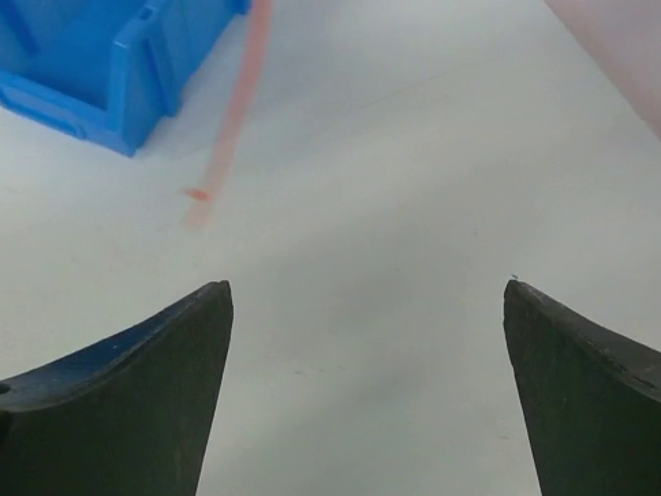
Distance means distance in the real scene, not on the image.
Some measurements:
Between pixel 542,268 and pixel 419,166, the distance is 14 centimeters.
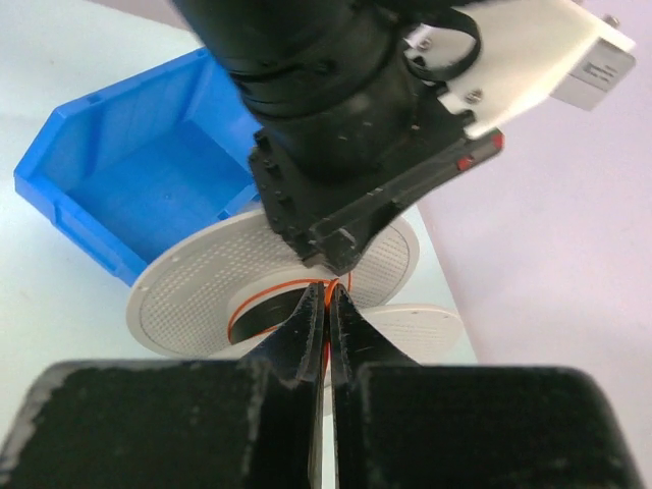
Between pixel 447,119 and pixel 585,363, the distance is 50 centimeters.
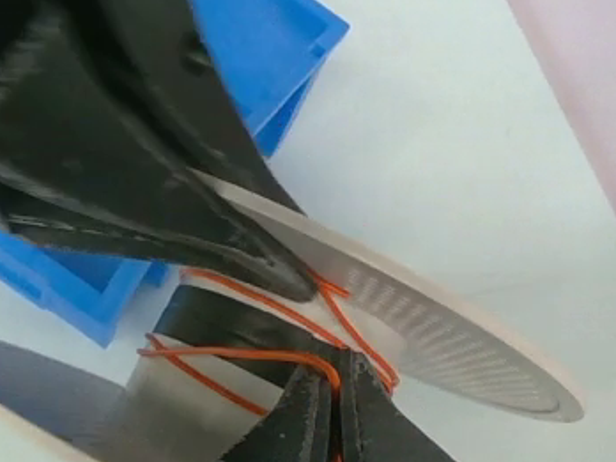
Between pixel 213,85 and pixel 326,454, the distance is 9 centimeters.
